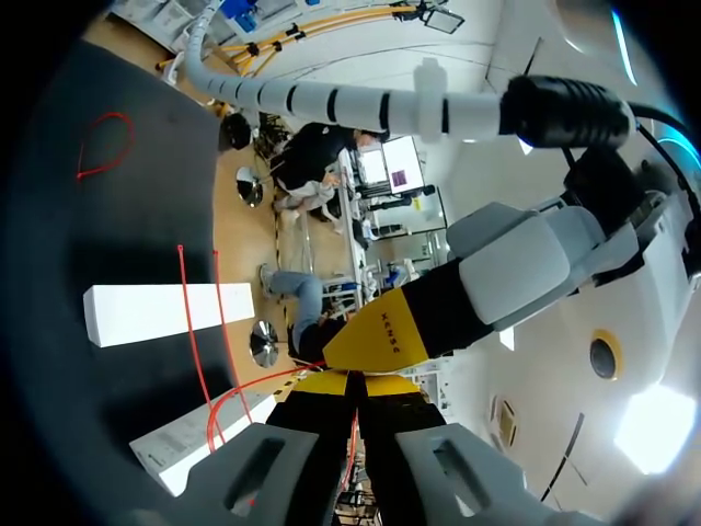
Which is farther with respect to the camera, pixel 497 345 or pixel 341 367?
pixel 497 345

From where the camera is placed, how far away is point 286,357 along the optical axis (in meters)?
1.905

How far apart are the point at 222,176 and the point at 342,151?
3.560ft

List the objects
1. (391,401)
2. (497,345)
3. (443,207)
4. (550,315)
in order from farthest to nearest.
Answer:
(443,207) > (497,345) > (550,315) > (391,401)

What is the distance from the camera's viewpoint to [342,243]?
171.69 inches

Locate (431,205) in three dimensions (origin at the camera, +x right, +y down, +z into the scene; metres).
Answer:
(1.874, -1.573, 5.463)

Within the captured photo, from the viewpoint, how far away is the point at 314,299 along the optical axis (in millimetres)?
1583

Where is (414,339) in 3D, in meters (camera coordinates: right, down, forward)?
(0.018, 0.022, 0.069)

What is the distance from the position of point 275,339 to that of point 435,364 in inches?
145.13

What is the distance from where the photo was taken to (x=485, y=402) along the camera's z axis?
3.778m

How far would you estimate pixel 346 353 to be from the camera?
8.8 cm

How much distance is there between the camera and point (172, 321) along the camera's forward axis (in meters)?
0.207

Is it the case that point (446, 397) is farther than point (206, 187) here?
Yes

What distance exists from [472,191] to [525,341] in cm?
278.8

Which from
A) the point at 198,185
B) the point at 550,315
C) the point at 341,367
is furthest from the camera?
the point at 550,315

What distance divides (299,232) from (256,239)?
2.852 ft

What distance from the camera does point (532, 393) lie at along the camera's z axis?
1.972 metres

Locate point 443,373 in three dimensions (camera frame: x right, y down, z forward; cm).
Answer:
(179.3, 217.8, 420.1)

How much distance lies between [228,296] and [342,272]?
379.8 cm

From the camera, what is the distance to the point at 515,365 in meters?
2.616

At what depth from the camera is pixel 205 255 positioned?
1.296ft

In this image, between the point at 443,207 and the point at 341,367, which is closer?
the point at 341,367

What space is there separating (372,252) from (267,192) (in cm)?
393.3
